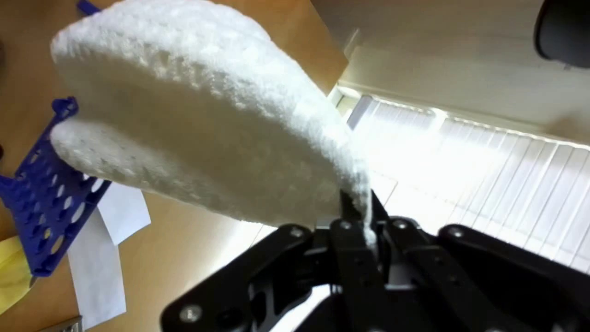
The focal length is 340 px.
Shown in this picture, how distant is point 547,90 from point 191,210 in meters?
0.71

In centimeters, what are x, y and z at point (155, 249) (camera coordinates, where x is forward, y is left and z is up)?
(68.1, 28.5, -16.3)

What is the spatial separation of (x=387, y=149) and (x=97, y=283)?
2.133ft

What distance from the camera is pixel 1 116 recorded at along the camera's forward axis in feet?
1.45

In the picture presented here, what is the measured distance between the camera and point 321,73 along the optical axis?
2.810 ft

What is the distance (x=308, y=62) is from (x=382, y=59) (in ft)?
0.65

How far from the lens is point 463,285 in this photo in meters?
0.09

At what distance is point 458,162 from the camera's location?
2.267ft

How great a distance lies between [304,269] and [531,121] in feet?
2.13

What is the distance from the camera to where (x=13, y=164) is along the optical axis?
0.47 m

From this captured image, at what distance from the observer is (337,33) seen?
3.214 feet

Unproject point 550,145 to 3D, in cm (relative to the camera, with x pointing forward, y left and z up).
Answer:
(61.5, -46.1, 4.1)

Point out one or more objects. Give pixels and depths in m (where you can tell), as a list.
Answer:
- towel (207, 138)
- board (50, 185): 0.359 m

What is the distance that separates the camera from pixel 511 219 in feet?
2.00

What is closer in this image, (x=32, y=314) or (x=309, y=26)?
(x=32, y=314)

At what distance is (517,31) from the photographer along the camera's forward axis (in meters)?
0.66

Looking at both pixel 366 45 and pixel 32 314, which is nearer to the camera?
pixel 32 314

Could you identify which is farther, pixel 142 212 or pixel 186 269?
pixel 186 269
